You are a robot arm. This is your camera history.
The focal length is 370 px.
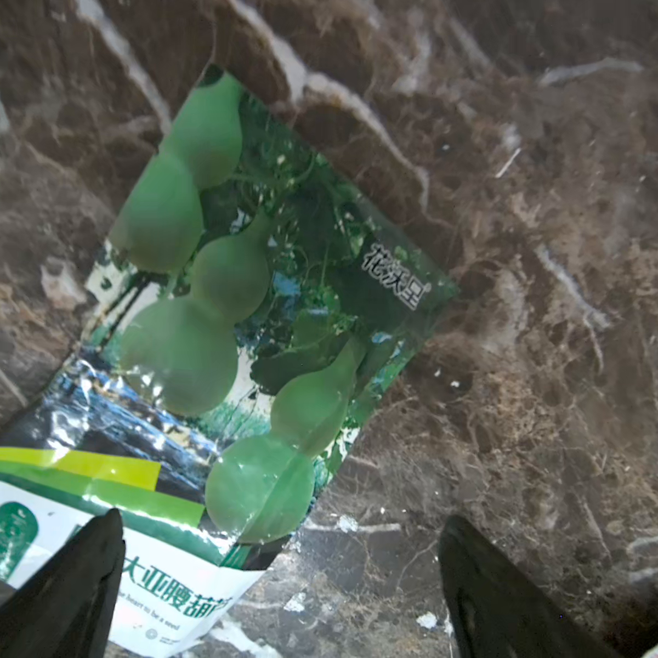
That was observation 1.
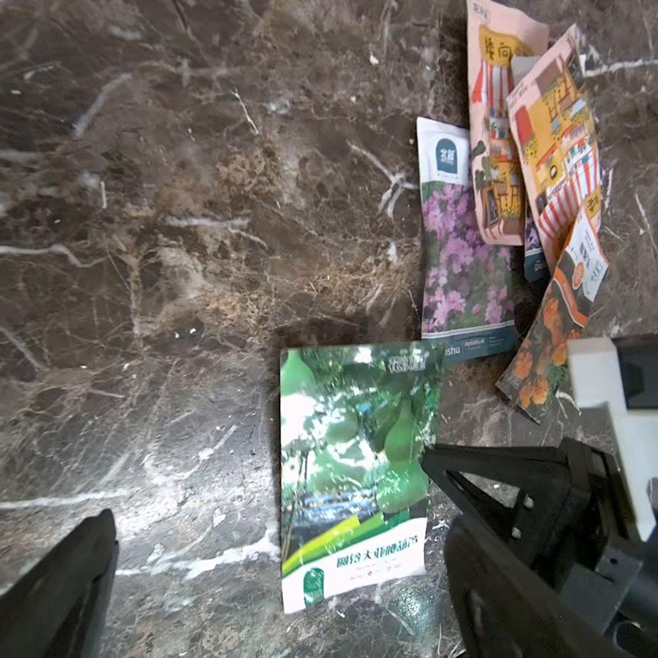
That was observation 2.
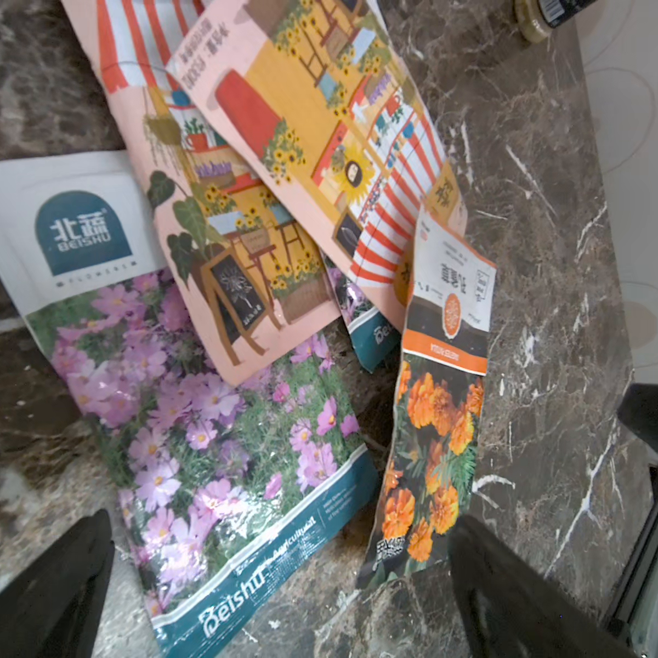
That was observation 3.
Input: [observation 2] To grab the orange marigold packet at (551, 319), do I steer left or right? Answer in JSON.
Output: {"estimate": "right"}
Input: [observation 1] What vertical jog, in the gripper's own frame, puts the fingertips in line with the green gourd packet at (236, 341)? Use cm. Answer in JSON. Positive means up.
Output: {"up_cm": 2.6}
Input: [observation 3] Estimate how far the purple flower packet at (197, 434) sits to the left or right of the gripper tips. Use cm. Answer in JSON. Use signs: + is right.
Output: {"right_cm": -2.9}
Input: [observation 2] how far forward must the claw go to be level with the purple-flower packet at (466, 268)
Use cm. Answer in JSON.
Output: {"estimate_cm": 21.8}
